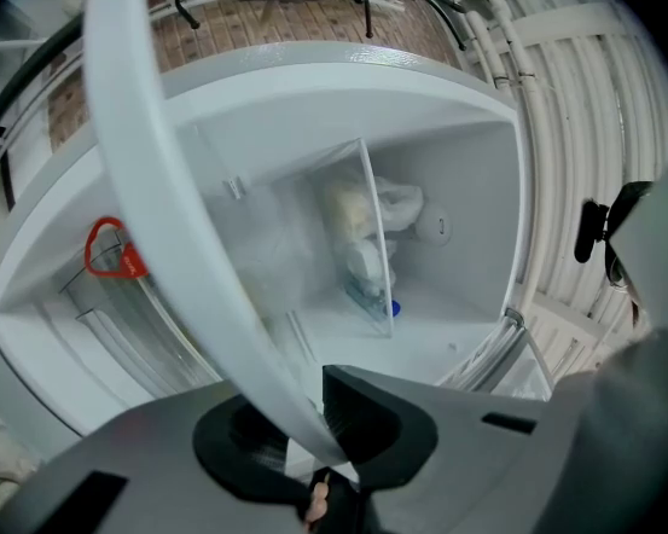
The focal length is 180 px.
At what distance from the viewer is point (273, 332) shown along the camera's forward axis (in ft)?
1.662

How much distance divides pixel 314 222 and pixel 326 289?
23.0 cm

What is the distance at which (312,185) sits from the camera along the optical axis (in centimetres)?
50.3

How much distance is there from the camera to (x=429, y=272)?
0.510 metres

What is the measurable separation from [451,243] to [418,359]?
278 millimetres

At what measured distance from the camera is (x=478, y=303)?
0.383 meters

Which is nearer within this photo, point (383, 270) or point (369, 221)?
point (383, 270)

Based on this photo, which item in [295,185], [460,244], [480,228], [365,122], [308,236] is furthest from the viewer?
[308,236]

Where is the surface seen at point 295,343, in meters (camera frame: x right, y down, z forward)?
(-0.101, 0.205, 0.453)

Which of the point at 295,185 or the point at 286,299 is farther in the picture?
the point at 286,299

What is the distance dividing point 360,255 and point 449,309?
27.7cm

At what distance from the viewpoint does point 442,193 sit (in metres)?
0.378

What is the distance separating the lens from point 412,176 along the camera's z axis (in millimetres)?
426

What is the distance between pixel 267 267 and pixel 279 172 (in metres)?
0.281

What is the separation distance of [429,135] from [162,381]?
26.60 inches

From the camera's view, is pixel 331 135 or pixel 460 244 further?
pixel 460 244

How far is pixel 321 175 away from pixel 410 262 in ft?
1.230

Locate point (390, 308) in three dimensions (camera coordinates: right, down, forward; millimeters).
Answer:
(121, 87, 374)

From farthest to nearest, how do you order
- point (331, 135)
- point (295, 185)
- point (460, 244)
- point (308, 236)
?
point (308, 236) → point (295, 185) → point (460, 244) → point (331, 135)

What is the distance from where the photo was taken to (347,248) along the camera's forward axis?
1.546 feet

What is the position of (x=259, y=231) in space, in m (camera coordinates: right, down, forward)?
(-0.208, -0.102, 0.481)

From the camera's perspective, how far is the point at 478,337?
339mm

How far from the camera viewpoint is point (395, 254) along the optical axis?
0.616m
